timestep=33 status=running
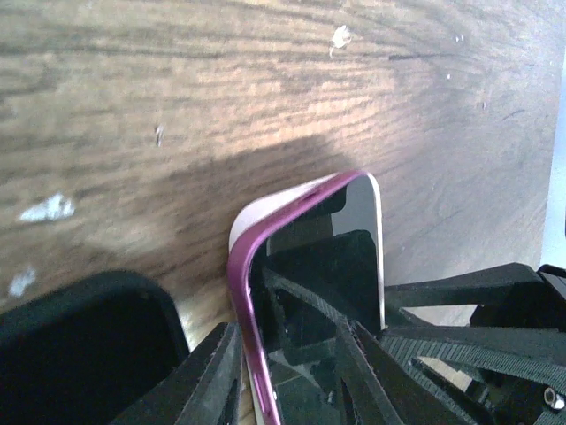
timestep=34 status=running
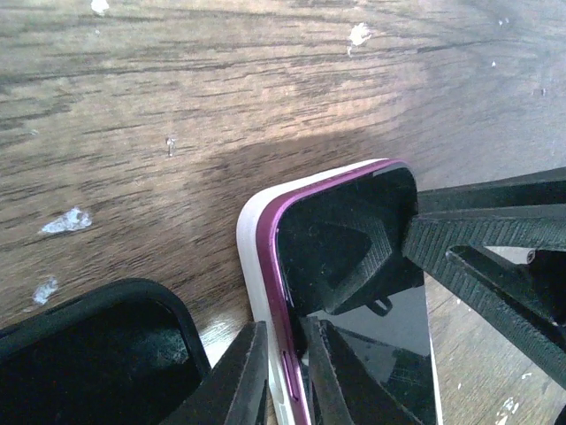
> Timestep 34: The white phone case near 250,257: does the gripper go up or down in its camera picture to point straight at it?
up
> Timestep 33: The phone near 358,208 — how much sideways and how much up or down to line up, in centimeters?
2.6 right / 2.0 up
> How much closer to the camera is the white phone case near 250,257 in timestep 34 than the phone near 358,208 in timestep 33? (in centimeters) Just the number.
2.8
